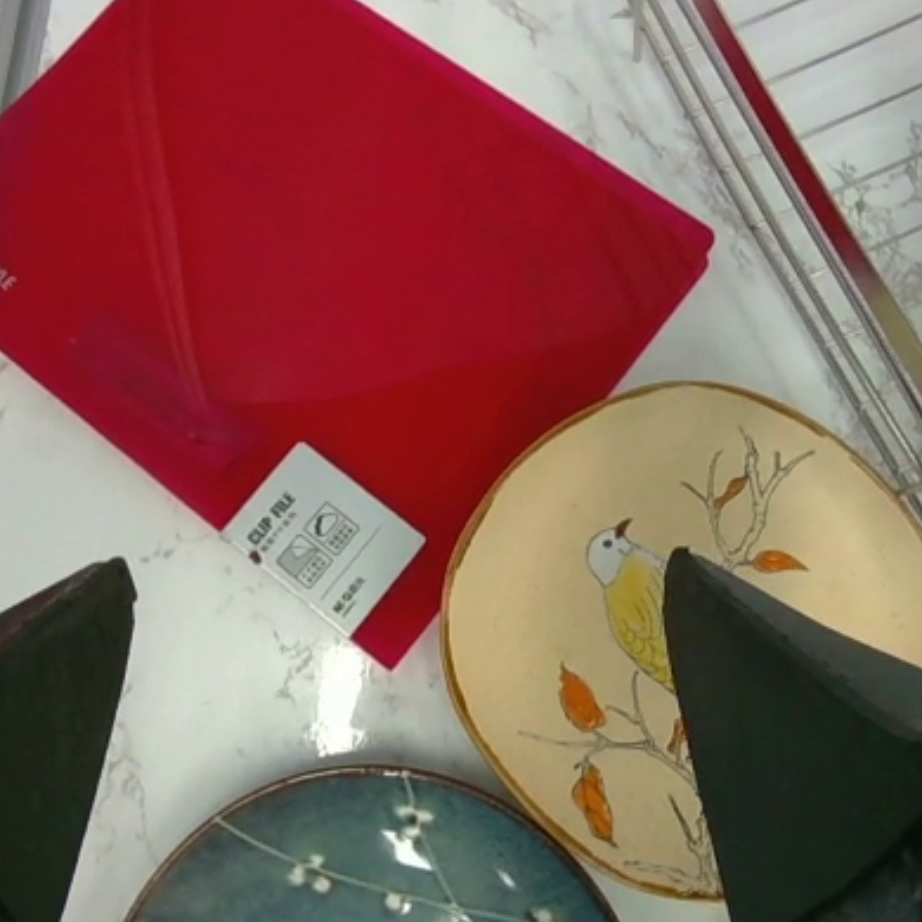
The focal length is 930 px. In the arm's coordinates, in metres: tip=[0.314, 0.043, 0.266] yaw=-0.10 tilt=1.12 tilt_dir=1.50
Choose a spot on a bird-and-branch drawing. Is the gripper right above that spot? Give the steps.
Bird-and-branch drawing: at (630, 573)
Spot straight below the gripper: (439, 642)
Offset right in the image ≈ 0.079 m
Offset up in the image ≈ 0.029 m
Image right, in the arm's axes = (cos(yaw), sin(yaw)) = (cos(-0.10), sin(-0.10)) = (0.995, -0.100)
Image up, in the arm's axes = (-sin(yaw), cos(yaw)) = (0.100, 0.995)
Move = offset right × image right + offset up × image up = 0.079 × (0.995, -0.100) + 0.029 × (0.100, 0.995) = (0.082, 0.021) m
Goal = tip + move = (0.314, 0.043) + (0.082, 0.021) = (0.396, 0.064) m
Distance to move = √(0.082² + 0.021²) = 0.085 m
Lined up (within 0.02 m)? 0.085 ≥ 0.02, so no
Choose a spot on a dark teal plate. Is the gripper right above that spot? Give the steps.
Dark teal plate: at (355, 894)
Spot straight below the gripper: (439, 642)
Offset right in the image ≈ -0.035 m
Offset up in the image ≈ -0.099 m
Image right, in the arm's axes = (cos(yaw), sin(yaw)) = (cos(-0.10), sin(-0.10)) = (0.995, -0.100)
Image up, in the arm's axes = (-sin(yaw), cos(yaw)) = (0.100, 0.995)
Move = offset right × image right + offset up × image up = -0.035 × (0.995, -0.100) + (-0.099) × (0.100, 0.995) = (-0.045, -0.095) m
Goal = tip + move = (0.314, 0.043) + (-0.045, -0.095) = (0.269, -0.052) m
Distance to move = √((-0.045)² + (-0.095)²) = 0.105 m
Lined up (within 0.02 m)? 0.105 ≥ 0.02, so no
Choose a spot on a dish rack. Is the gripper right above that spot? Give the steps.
Dish rack: at (906, 67)
Spot straight below the gripper: (439, 642)
Offset right in the image ≈ 0.226 m
Offset up in the image ≈ 0.269 m
Image right, in the arm's axes = (cos(yaw), sin(yaw)) = (cos(-0.10), sin(-0.10)) = (0.995, -0.100)
Image up, in the arm's axes = (-sin(yaw), cos(yaw)) = (0.100, 0.995)
Move = offset right × image right + offset up × image up = 0.226 × (0.995, -0.100) + 0.269 × (0.100, 0.995) = (0.252, 0.245) m
Goal = tip + move = (0.314, 0.043) + (0.252, 0.245) = (0.566, 0.288) m
Distance to move = √(0.252² + 0.245²) = 0.351 m
Lined up (within 0.02 m)? 0.351 ≥ 0.02, so no
